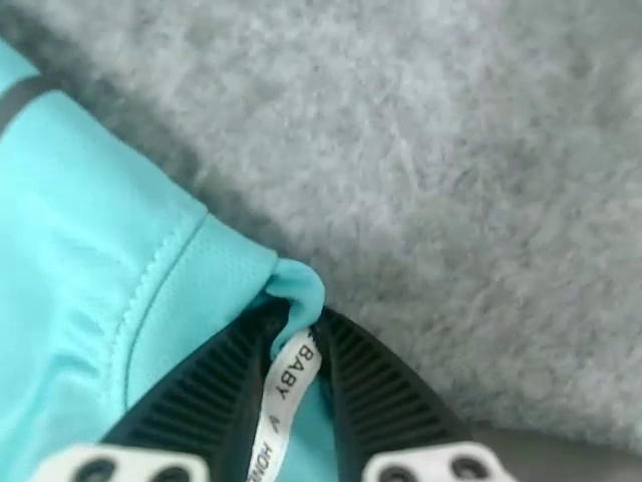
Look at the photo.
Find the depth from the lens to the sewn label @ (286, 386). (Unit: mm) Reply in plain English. The range from the camera to the sewn label @ (286, 386) is 113 mm.
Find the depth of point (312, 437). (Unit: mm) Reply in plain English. The range from the camera to point (312, 437) is 117 mm.
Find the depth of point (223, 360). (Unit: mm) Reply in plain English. The range from the camera to point (223, 360) is 100 mm.
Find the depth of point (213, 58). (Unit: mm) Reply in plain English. The range from the camera to point (213, 58) is 103 mm.
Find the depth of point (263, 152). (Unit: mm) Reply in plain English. The range from the camera to point (263, 152) is 110 mm.
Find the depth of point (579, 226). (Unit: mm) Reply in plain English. The range from the camera to point (579, 226) is 130 mm.
